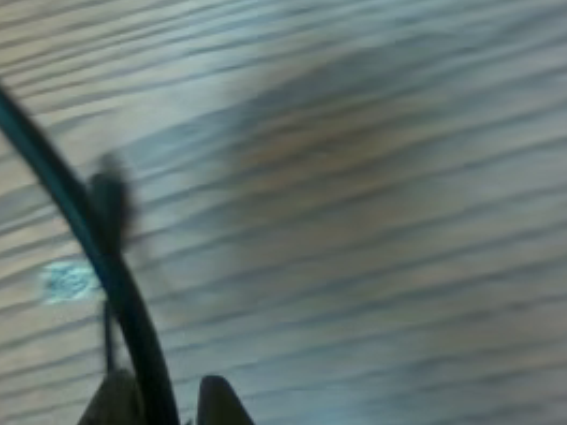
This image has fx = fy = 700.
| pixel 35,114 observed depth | 19.4 cm |
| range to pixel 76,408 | 21.2 cm |
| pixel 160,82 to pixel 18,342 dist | 9.2 cm |
